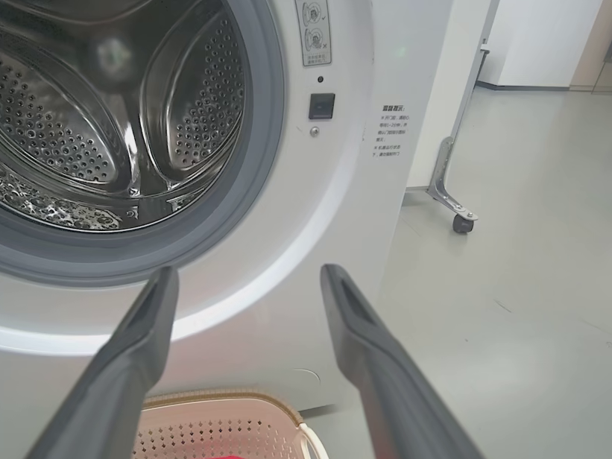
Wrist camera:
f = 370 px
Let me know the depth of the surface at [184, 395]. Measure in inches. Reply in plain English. 16.3 inches, roughly.
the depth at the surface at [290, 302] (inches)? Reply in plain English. Roughly 16.8 inches.
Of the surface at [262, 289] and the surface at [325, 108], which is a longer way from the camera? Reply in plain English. The surface at [262, 289].
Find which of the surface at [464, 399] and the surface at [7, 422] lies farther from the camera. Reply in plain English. Looks like the surface at [464, 399].
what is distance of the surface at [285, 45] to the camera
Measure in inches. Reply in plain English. 11.1 inches or so.
